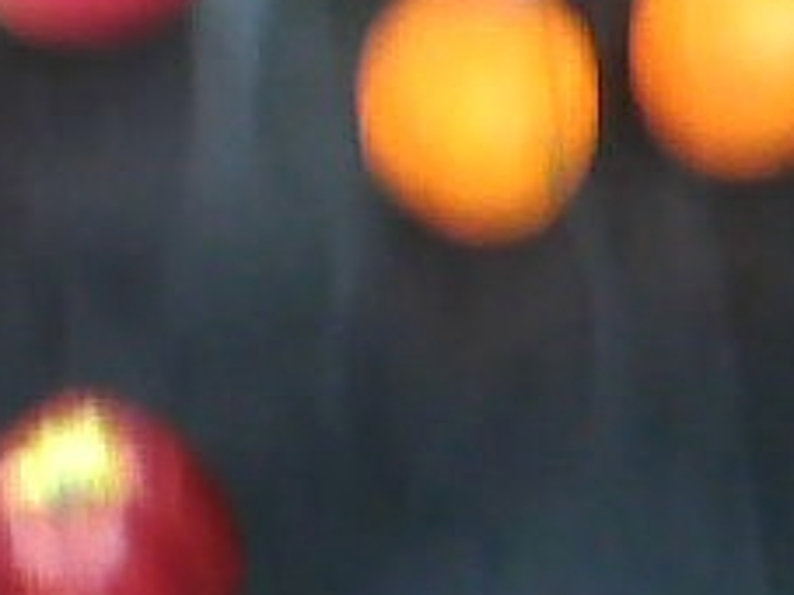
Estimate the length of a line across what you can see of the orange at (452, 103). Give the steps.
Real size ≈ 7.2 cm
Edge pixels: (358, 103), (596, 103)
Apparent size = 596 - 358 = 238 px
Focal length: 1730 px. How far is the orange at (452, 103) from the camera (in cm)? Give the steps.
Depth = focal length · real size / apparent size = 1730 · 7.2 / 238 = 52.3 cm
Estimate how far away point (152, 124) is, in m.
0.612
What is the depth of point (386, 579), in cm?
49.8
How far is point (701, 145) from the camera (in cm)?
54.5
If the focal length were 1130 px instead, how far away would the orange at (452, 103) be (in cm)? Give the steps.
Depth = focal length · real size / apparent size = 1130 · 7.2 / 238 = 34.2 cm
